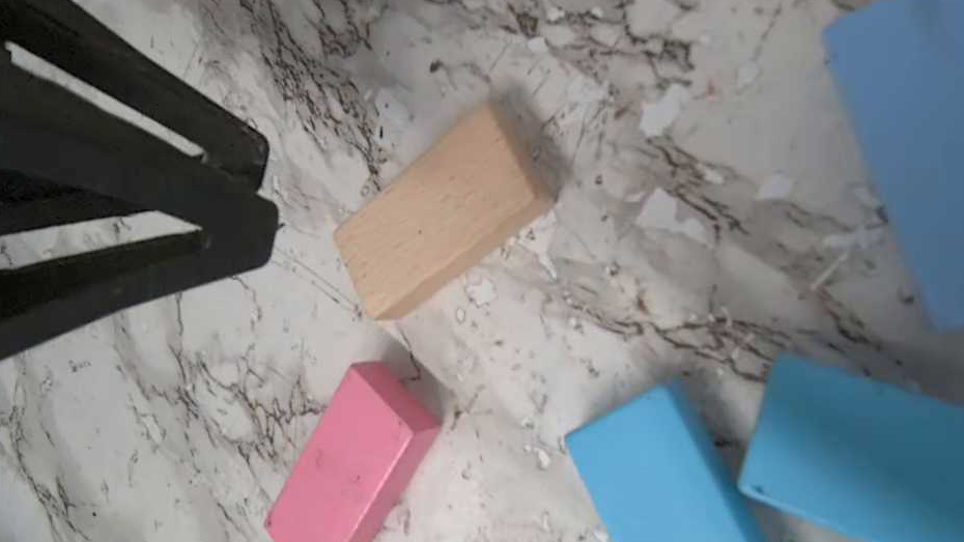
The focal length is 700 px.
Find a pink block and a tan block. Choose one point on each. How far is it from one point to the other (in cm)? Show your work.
Pink block: at (376, 428), depth ≈ 19.8 cm
Tan block: at (458, 203), depth ≈ 18.6 cm
Offset in the image plane ≈ 6.2 cm
Depth offset = 19.8 - 18.6 = 1.2 cm
Straight-line distance = √(offset in the image plane² + depth offset²) = √(6.2² + 1.2²) = 6.3 cm
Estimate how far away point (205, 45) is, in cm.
26.3
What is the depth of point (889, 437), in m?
0.134
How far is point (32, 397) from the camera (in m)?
0.322
